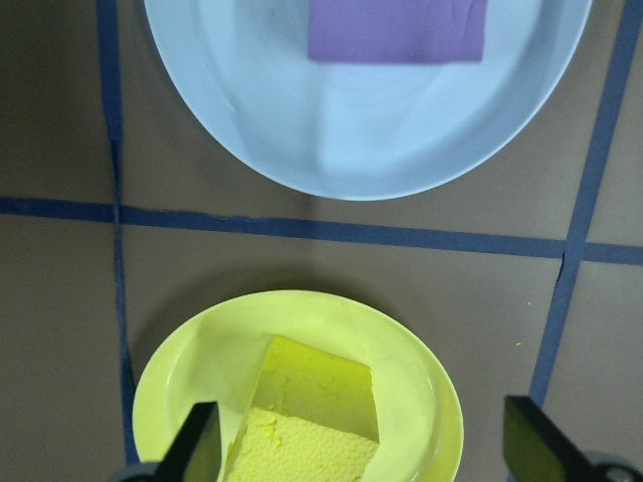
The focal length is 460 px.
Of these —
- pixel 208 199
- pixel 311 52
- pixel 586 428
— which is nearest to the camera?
pixel 311 52

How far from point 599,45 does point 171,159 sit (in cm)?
22.0

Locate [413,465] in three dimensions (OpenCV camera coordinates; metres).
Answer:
(0.056, 0.144, 0.296)

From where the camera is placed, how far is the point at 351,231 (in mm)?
253

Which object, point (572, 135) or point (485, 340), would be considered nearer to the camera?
point (572, 135)

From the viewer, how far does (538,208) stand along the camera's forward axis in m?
0.246

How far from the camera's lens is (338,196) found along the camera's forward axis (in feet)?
0.751

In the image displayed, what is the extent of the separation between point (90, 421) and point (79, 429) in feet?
0.035

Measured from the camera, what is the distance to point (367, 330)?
0.265 meters

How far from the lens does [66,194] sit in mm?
253

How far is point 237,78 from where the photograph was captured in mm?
228

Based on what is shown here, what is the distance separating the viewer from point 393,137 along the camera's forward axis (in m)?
0.233

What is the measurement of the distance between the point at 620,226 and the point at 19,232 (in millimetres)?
330

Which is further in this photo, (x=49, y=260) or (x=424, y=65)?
(x=49, y=260)

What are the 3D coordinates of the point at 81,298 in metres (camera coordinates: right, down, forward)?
(-0.143, 0.034, 0.271)

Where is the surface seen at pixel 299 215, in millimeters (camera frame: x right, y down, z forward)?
(-14, -14, 252)

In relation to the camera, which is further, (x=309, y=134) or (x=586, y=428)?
(x=586, y=428)

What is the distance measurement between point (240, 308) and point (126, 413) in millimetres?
112

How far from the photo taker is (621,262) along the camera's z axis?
0.253 m

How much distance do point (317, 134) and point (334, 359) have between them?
127 mm

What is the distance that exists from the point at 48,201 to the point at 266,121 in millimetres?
130

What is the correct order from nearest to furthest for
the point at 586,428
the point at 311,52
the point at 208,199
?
the point at 311,52 → the point at 208,199 → the point at 586,428

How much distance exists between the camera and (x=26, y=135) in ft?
0.799
